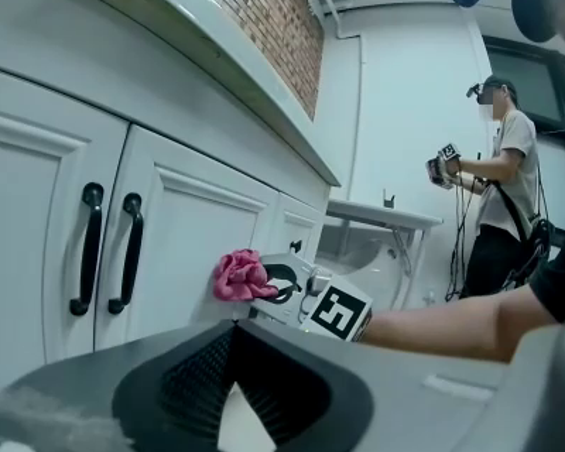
Report the depth value at the cloth @ [240, 277].
A: 3 inches B: 12 inches C: 2 inches D: 6 inches
Answer:
B
From the camera, how far is the spot at pixel [349, 328]?
A: 5 inches B: 10 inches
Answer:
B
Depth to the spot at pixel [191, 304], please.
A: 16 inches B: 7 inches C: 10 inches D: 25 inches
Answer:
C
How far is the spot at pixel [293, 147] from me, looking through this camera?
A: 8 inches B: 16 inches
Answer:
B
Depth reading at the spot at pixel [174, 75]?
A: 14 inches B: 7 inches
Answer:
B
